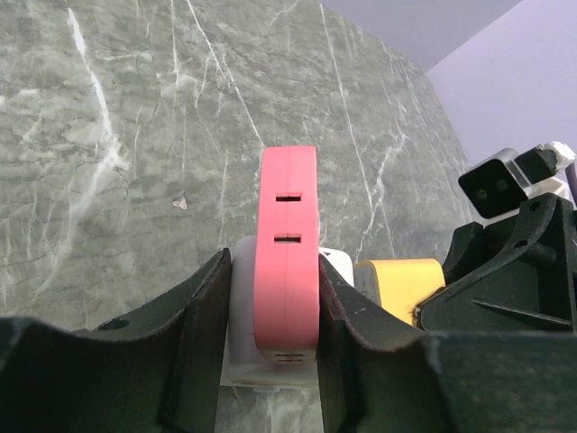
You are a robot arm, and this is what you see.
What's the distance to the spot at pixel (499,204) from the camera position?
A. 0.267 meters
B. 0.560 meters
A
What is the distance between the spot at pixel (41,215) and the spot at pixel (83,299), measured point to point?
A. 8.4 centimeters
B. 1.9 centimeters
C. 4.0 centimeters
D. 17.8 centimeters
C
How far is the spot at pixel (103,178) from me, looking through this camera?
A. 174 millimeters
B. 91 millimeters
A
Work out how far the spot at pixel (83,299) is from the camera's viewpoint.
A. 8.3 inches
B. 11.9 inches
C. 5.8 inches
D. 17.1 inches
C
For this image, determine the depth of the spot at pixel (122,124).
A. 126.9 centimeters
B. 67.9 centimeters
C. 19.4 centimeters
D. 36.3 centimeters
C
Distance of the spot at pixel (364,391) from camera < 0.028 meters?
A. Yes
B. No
B
